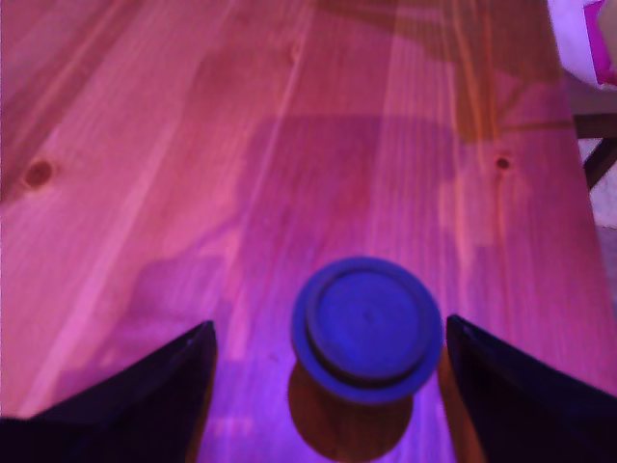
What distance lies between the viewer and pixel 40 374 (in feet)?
0.432

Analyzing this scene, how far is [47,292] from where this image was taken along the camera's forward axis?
14.6 centimetres

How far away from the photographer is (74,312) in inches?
5.62

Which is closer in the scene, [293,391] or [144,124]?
[293,391]

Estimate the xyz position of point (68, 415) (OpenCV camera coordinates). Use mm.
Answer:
(-43, 32, 78)

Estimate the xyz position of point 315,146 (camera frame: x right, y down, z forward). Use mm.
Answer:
(2, -38, 186)

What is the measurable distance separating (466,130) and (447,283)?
0.256 feet

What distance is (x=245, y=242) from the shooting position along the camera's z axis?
0.159 metres

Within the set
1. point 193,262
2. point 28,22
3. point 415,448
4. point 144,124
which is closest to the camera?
point 415,448

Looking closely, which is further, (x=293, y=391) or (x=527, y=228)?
(x=527, y=228)

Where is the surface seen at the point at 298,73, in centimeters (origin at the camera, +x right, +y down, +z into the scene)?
(-0.6, -7.8, 21.2)

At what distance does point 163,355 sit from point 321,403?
5.1cm

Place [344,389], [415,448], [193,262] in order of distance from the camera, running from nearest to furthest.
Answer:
1. [344,389]
2. [415,448]
3. [193,262]

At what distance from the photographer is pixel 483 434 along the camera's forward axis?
0.104 metres

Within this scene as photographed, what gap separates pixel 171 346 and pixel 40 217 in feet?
0.301

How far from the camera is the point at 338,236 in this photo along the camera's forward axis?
16.1 centimetres

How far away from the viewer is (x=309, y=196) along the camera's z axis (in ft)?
0.562

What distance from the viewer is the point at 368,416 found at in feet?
0.418

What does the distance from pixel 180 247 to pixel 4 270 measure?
0.059 meters

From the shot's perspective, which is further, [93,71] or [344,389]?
[93,71]

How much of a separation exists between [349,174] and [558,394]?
115 mm

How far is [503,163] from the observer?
7.18 inches

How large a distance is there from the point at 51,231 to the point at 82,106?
0.067m
